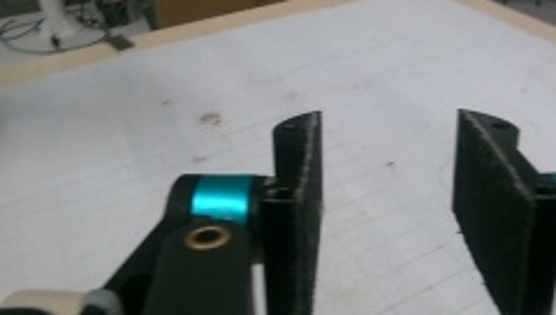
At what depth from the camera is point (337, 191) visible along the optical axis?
1.070 feet

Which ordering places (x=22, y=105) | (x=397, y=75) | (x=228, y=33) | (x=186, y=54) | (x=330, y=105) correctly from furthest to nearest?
(x=228, y=33) > (x=186, y=54) > (x=22, y=105) > (x=397, y=75) > (x=330, y=105)

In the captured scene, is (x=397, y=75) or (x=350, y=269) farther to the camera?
(x=397, y=75)

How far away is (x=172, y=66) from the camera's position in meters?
0.510

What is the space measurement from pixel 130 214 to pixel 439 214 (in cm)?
19.3

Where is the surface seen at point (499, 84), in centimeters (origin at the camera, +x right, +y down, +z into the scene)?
(19.2, -6.3, 41.5)

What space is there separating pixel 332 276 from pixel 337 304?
0.018 metres

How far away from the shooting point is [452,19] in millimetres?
538

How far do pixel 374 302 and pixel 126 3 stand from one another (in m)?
2.159

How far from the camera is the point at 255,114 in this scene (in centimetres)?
41.6

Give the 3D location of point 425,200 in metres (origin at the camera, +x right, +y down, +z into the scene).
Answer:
(0.093, 0.027, 0.309)

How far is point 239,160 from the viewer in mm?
366

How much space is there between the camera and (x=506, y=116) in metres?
0.371

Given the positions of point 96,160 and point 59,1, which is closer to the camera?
point 96,160

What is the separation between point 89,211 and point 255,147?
0.119 meters

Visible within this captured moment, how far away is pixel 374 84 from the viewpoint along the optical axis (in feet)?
1.437

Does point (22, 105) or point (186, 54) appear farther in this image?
point (186, 54)

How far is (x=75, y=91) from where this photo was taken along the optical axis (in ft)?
1.602

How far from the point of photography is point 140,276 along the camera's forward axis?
72mm

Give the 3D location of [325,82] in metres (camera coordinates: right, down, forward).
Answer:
(0.044, -0.068, 0.450)

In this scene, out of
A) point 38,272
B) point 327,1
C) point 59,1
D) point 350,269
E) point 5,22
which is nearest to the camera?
point 350,269

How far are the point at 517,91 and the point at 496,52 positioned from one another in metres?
0.079

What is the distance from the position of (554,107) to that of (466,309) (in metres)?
0.216
